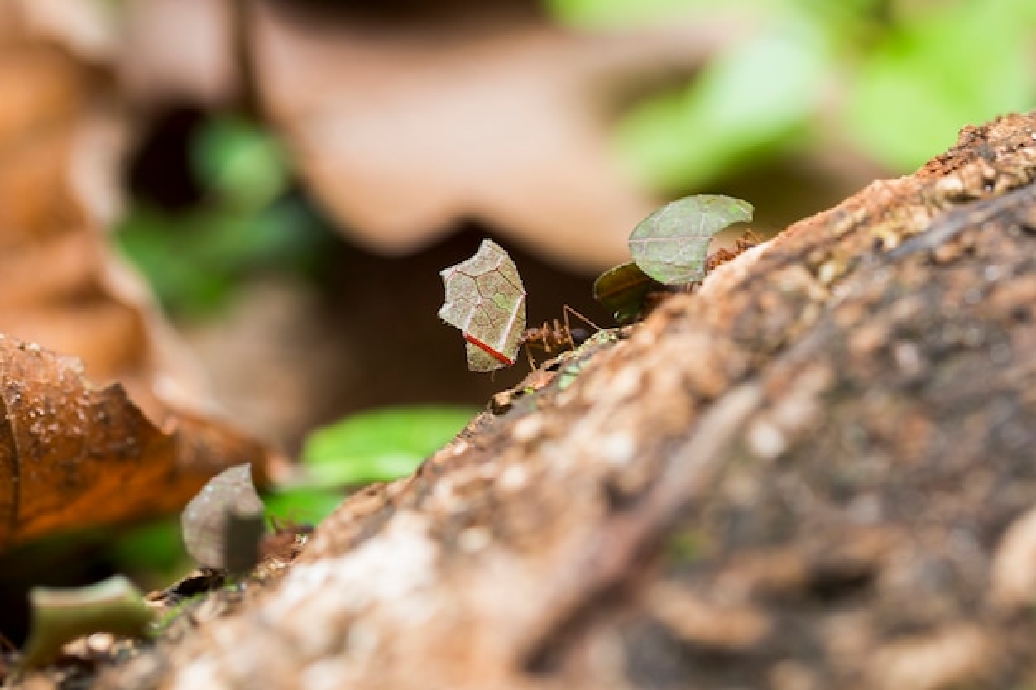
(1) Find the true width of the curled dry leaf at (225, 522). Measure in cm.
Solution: 1
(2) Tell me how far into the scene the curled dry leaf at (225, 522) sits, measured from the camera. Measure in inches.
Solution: 8
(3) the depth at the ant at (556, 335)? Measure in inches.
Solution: 8
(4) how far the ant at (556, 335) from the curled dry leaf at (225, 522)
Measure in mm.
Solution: 47
